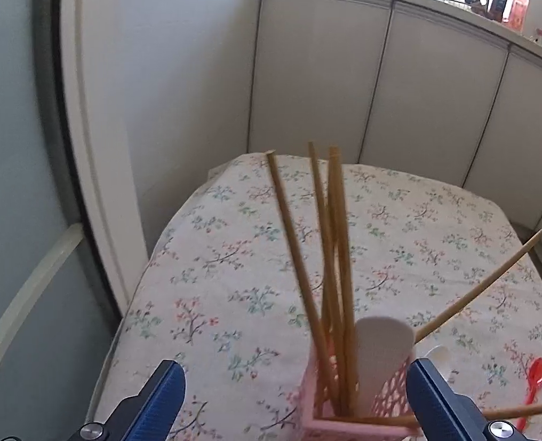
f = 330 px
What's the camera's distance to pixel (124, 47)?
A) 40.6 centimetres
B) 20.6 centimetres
A) 40.6 centimetres
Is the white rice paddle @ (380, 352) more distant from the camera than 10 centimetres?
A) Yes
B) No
A) Yes
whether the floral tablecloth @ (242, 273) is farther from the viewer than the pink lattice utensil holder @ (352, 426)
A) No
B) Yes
B) Yes
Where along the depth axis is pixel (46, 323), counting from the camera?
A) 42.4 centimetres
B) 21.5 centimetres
B) 21.5 centimetres
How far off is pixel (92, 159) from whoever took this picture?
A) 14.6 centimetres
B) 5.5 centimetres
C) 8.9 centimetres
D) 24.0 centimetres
D) 24.0 centimetres
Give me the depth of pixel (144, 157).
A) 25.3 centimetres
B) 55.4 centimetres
B) 55.4 centimetres
